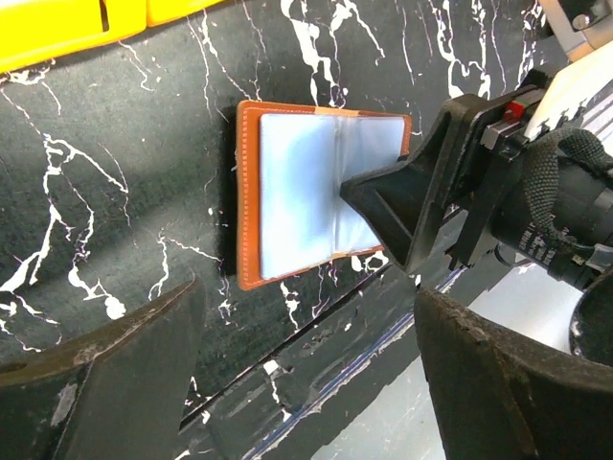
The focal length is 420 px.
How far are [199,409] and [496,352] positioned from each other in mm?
232

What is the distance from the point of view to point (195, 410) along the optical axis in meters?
0.26

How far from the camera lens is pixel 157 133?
8.07 inches

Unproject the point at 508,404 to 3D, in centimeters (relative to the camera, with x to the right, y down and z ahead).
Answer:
(3.6, 3.2, 7.3)

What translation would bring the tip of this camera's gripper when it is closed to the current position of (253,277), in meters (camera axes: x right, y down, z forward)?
(-0.031, 0.009, 0.093)

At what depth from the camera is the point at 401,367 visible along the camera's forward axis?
15.73 inches

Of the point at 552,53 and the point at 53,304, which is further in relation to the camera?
the point at 552,53

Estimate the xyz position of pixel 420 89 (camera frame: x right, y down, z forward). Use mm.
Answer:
(89, -109, 321)

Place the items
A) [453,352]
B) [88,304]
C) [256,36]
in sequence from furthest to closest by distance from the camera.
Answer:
[256,36]
[88,304]
[453,352]

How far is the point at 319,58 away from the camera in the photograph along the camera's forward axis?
0.26 m

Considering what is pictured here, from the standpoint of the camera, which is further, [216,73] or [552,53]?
[552,53]

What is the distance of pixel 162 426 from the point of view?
0.348 ft

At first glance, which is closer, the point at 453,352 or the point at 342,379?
the point at 453,352

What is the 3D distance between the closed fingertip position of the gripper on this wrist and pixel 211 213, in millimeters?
104

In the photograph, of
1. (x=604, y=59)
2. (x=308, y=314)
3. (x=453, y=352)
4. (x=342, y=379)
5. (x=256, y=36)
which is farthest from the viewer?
(x=342, y=379)

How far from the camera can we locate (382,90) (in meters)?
0.30

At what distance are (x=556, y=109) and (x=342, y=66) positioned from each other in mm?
131

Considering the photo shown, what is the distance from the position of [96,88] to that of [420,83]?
0.762ft

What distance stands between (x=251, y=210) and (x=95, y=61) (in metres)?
0.10

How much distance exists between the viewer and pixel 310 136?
251mm

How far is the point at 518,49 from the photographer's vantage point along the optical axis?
39.8cm

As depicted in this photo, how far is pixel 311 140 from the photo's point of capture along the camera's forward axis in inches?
9.96

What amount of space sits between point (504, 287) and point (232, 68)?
0.43 metres

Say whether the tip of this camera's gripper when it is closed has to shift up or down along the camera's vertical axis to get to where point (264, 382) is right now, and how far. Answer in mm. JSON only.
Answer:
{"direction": "down", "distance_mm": 90}

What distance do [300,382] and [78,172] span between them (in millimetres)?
217

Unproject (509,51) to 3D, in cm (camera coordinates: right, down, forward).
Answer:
(19.2, -16.9, 38.7)

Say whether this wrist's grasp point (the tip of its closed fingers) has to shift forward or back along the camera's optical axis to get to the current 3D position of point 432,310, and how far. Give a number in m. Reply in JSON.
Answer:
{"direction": "back", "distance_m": 0.029}
